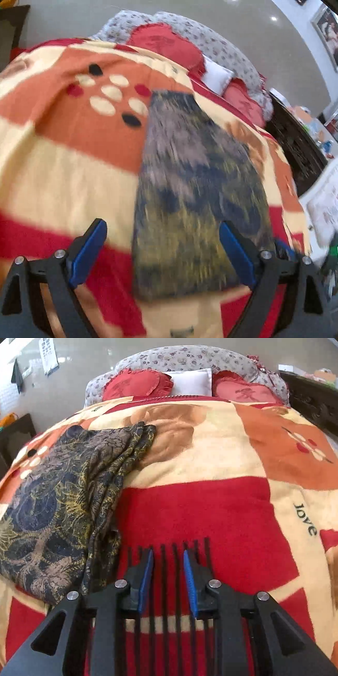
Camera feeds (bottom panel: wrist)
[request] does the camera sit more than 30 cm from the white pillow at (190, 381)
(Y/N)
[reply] Y
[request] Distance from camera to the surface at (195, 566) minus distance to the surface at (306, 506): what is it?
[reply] -6.7 cm
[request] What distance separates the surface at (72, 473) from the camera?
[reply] 14.4 cm
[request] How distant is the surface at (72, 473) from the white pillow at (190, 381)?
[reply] 77.5 cm
